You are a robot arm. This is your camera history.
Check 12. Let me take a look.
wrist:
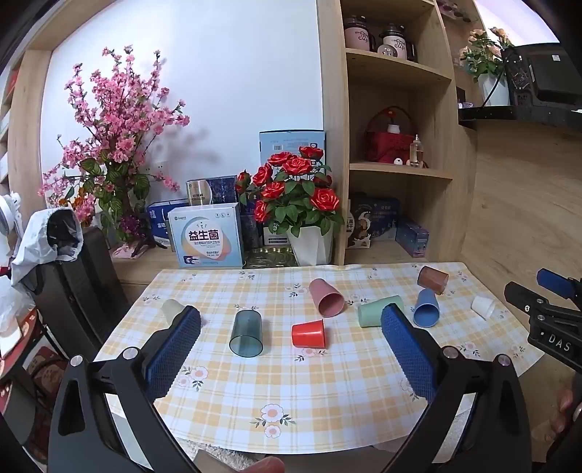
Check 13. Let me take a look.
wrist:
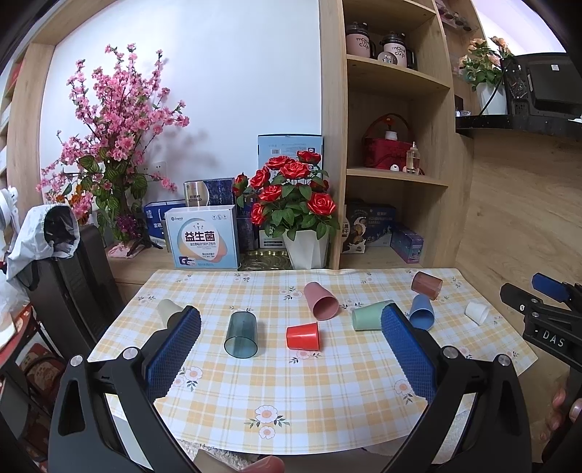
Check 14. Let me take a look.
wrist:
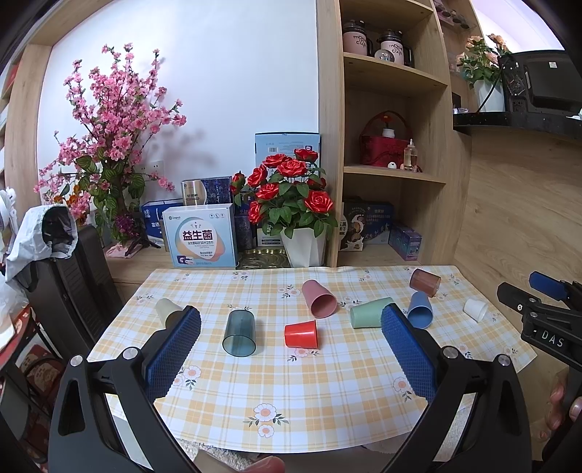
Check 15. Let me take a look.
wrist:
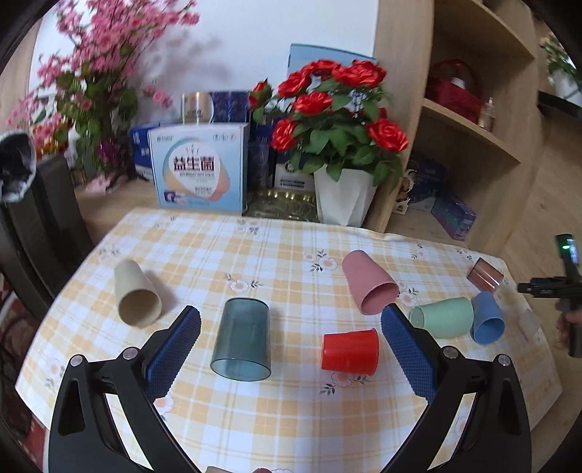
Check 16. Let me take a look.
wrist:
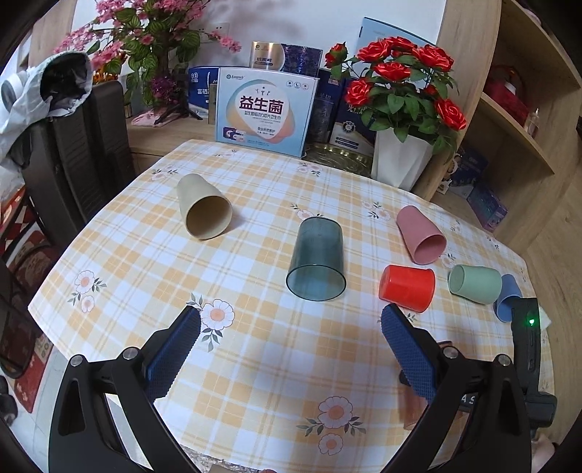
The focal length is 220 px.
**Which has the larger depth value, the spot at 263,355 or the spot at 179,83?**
The spot at 179,83

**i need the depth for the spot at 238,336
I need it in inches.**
8.9 inches

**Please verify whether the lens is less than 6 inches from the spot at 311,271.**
No

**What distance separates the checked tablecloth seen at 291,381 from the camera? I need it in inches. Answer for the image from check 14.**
14.5 inches

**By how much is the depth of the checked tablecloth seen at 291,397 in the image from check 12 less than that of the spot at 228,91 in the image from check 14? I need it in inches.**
19.1 inches

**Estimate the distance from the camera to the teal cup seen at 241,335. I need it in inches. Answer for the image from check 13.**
15.9 inches

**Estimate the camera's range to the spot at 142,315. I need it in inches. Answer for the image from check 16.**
8.4 inches

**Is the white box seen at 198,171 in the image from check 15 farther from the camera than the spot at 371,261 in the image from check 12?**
No

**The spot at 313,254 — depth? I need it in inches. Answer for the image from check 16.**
9.6 inches

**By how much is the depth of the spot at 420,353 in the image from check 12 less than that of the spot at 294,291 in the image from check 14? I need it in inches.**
22.9 inches

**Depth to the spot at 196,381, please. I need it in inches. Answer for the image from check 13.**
13.8 inches

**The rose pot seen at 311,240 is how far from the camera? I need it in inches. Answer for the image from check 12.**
27.9 inches

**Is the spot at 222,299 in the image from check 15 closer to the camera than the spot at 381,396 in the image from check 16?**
No

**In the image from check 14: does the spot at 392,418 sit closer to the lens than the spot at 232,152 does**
Yes

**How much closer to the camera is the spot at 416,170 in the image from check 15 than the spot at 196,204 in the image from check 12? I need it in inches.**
9.4 inches

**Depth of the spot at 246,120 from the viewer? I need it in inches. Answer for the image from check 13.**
34.7 inches

